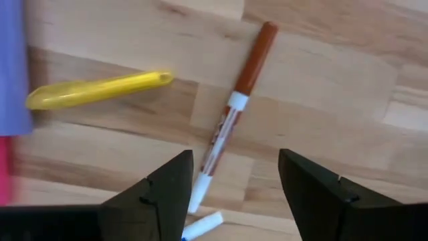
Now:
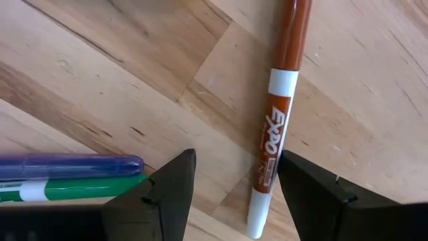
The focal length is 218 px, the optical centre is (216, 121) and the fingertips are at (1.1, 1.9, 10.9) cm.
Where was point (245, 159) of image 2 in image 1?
[247, 163]
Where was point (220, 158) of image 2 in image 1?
[230, 169]
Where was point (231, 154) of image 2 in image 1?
[236, 163]
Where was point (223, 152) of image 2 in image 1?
[231, 165]
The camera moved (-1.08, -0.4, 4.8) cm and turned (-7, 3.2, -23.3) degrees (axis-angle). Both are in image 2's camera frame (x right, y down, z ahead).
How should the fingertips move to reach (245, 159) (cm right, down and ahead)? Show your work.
Same point in image 1: (247, 163)
Lens distortion: small
Without the rotation = (247, 163) rotated by (7, -3.2, 23.3) degrees = (221, 143)
Shift in x = 221 − 245 = -24 px
Pixels from centre = 221 − 216 = 5 px
Depth = (focal length × move right − pixels from centre × move ahead) / shift = (218 × (-1.08) − 5 × 4.8) / (-24) = (-235.44 − 24) / (-24) = -259.44 / (-24) = 10.8 cm
Right of the camera = (x − centre x) × depth / focal length = (245 − 216) × 10.8 / 218 = 1.4 cm
Down from the camera = (y − centre y) × depth / focal length = (159 − 121) × 10.8 / 218 = 1.9 cm
From the fingertips = (right, down, depth) − fingertips = (1.4, 1.9, 10.8) − (1.1, 1.9, 10.9) = (0.3, 0.0, -0.1) cm
Between the fingers? yes
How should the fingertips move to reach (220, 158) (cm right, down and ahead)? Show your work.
Same point in image 1: (230, 169)
Lens distortion: small
Without the rotation = (230, 169) rotated by (7, -3.2, 23.3) degrees = (204, 142)
Shift in x = 204 − 220 = -16 px
Pixels from centre = 204 − 216 = -12 px
Depth = (focal length × move right − pixels from centre × move ahead) / shift = (218 × (-1.08) − (-12) × 4.8) / (-16) = (-235.44 − (-57.6)) / (-16) = -177.84 / (-16) = 11.1 cm
Right of the camera = (x − centre x) × depth / focal length = (220 − 216) × 11.1 / 218 = 0.2 cm
Down from the camera = (y − centre y) × depth / focal length = (158 − 121) × 11.1 / 218 = 1.9 cm
From the fingertips = (right, down, depth) − fingertips = (0.2, 1.9, 11.1) − (1.1, 1.9, 10.9) = (-0.9, 0.0, 0.2) cm
Between the fingers? yes
